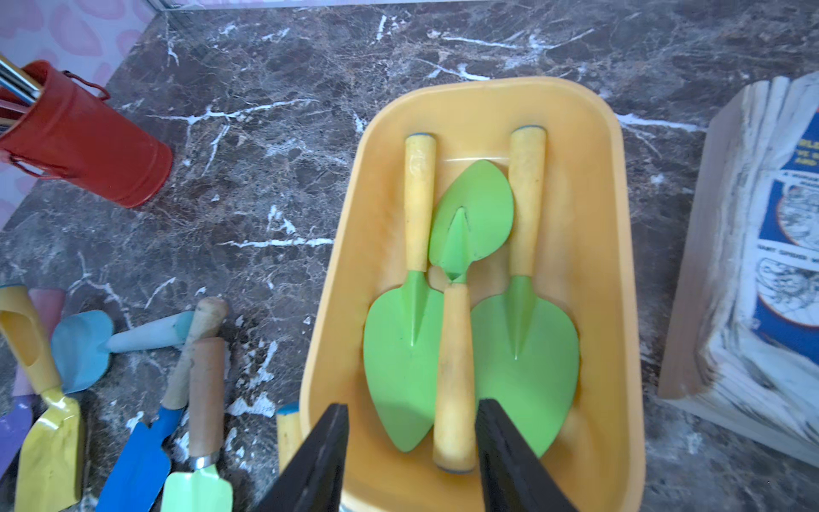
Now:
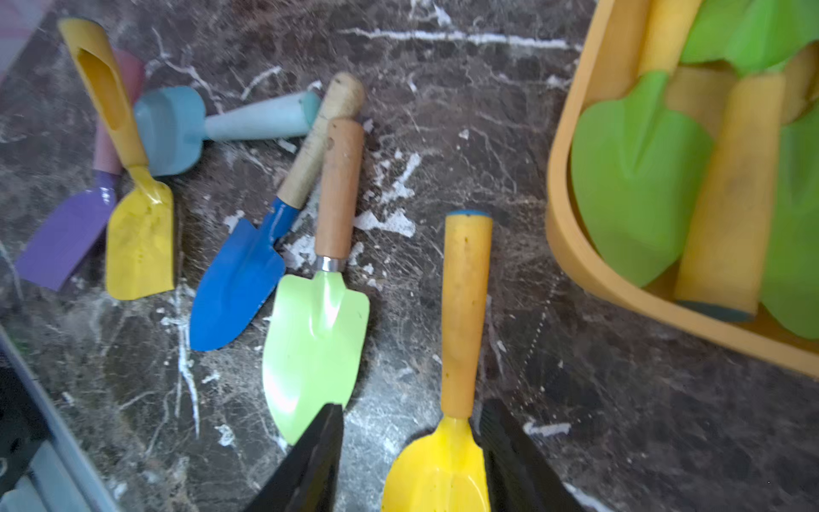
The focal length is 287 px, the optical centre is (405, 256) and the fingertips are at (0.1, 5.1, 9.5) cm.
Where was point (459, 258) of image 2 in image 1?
[284, 450]
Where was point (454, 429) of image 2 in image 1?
out of view
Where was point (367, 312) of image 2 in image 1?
[231, 503]
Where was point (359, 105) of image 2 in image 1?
[222, 317]
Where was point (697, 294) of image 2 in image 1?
[437, 458]
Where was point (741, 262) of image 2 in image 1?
[452, 431]
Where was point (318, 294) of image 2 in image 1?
[195, 491]
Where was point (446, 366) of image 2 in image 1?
out of view
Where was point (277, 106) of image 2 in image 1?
[159, 328]
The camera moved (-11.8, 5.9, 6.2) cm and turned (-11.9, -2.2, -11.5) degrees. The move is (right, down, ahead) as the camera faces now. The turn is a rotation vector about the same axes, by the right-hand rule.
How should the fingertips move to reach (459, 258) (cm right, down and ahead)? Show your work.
Same point in image 1: (284, 450)
Lens distortion: small
Without the rotation = (284, 450) rotated by (11.9, 2.2, 11.5) degrees = (281, 348)
Disparity in x = 281 - 459 = -178 px
Pixels from centre = 281 - 405 = -124 px
Depth = (focal length * move right - pixels from centre * move ahead) / disparity = (287 * (-11.8) - (-124) * 6.2) / (-178) = (-3386.6 - (-768.8)) / (-178) = -2617.8 / (-178) = 14.7 cm
Right of the camera = (x - centre x) * depth / focal length = (459 - 405) * 14.7 / 287 = 2.8 cm
Down from the camera = (y - centre y) * depth / focal length = (258 - 256) * 14.7 / 287 = 0.1 cm
From the fingertips = (right, down, depth) - fingertips = (2.8, 0.1, 14.7) - (0.1, 5.1, 9.5) = (2.7, -5.0, 5.2) cm
Between the fingers? no
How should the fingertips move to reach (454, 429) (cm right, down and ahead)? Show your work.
Same point in image 1: out of view, so can't triangulate
Depth by eye ≈ 15.4 cm
Right of the camera ≈ 2.6 cm
Down from the camera ≈ 8.6 cm
From the fingertips = (right, down, depth) - fingertips = (2.6, 8.6, 15.4) - (0.1, 5.1, 9.5) = (2.5, 3.5, 5.9) cm
Between the fingers? no
